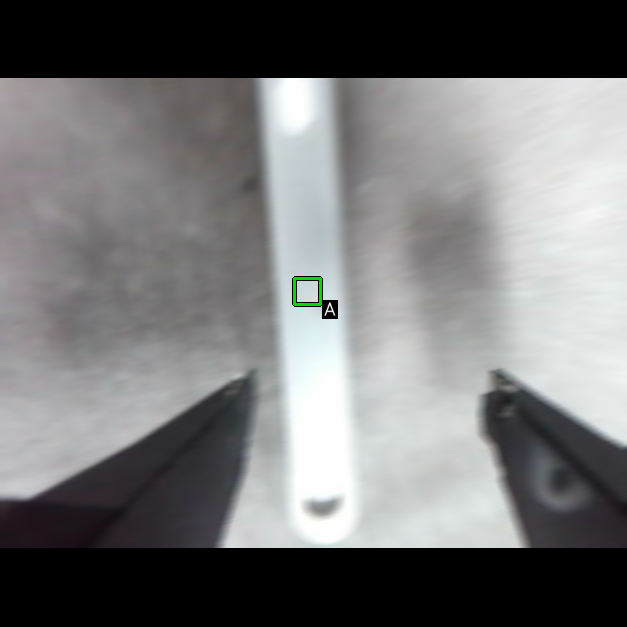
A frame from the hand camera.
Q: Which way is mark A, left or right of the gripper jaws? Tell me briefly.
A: Left.
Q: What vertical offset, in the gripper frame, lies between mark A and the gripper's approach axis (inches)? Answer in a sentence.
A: Moving 0.6 inches up aligns it.
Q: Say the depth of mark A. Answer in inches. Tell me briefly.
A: Maybe 6.0 inches.
